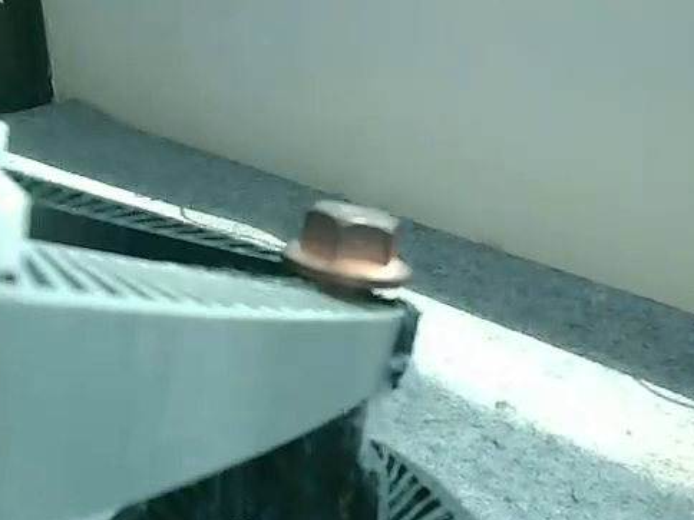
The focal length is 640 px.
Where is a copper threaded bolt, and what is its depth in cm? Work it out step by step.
Position in the image: (344, 247)
Opposite edges: (300, 234), (399, 257)
Apparent span = √((399 - 300)² + (257 - 234)²) = 102 px
True span ≈ 1.6 cm
Depth = focal length × true span / apparent span = 640 × 1.6 / 102 = 10.0 cm
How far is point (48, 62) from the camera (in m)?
0.71
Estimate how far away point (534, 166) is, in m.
0.46
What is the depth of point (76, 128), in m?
0.65
